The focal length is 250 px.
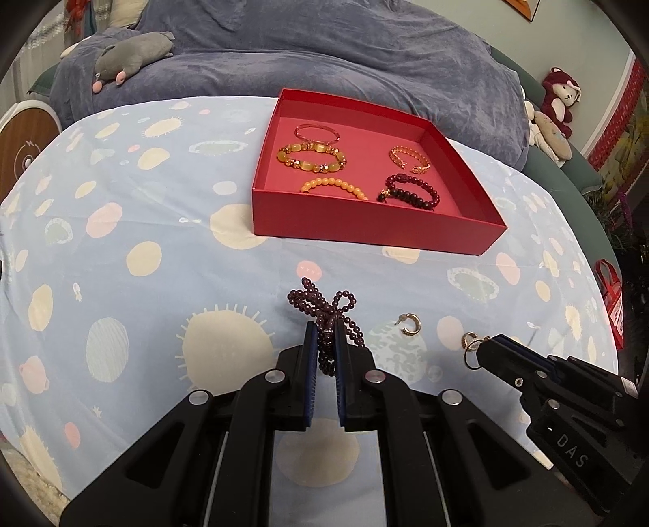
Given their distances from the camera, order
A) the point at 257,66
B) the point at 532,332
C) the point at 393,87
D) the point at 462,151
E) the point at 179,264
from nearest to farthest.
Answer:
the point at 179,264, the point at 532,332, the point at 462,151, the point at 257,66, the point at 393,87

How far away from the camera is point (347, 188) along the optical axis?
25.0 centimetres

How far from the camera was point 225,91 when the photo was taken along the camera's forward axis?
2.078ft

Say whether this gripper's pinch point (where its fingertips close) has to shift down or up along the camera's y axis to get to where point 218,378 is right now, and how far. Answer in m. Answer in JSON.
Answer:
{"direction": "down", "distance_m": 0.037}

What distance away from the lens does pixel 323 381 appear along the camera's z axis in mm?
148

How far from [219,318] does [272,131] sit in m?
0.206

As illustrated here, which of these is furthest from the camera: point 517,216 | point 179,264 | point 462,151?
point 462,151

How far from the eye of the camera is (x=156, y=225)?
183 millimetres

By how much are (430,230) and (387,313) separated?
82 mm

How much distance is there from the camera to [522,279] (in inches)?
9.60

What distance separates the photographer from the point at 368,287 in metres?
0.194

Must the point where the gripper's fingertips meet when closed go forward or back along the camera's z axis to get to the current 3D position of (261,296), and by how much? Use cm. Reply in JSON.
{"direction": "forward", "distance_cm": 4.1}

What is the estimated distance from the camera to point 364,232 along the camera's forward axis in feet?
0.661

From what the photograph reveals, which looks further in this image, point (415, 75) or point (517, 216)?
point (415, 75)

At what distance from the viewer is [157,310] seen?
0.146 metres

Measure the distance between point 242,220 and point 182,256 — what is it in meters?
0.060

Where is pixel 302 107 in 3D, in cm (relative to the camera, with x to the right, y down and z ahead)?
(-3.3, -23.0, 31.6)

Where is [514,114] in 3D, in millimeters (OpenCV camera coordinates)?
(1002, -788, 856)

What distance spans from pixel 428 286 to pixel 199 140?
0.313 m

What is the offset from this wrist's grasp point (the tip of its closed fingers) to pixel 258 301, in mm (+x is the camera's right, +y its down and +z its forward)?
(-46, -8, 38)

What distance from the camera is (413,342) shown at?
17.5cm

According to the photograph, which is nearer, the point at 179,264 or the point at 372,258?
the point at 179,264

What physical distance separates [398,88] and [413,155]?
0.672 m

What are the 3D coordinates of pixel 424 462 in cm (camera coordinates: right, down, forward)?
(2.4, 4.8, 4.2)

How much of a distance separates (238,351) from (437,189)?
0.298 m

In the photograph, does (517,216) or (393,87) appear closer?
(517,216)

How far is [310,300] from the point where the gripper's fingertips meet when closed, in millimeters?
19
